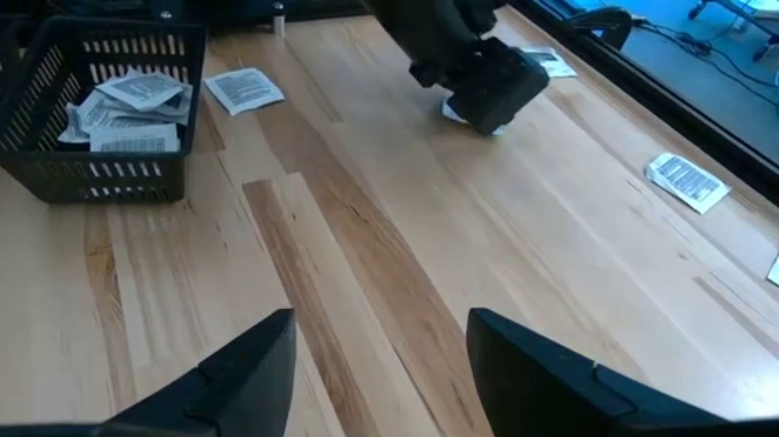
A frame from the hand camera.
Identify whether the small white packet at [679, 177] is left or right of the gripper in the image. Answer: right
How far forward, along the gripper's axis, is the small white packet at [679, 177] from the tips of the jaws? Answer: about 27.6 cm
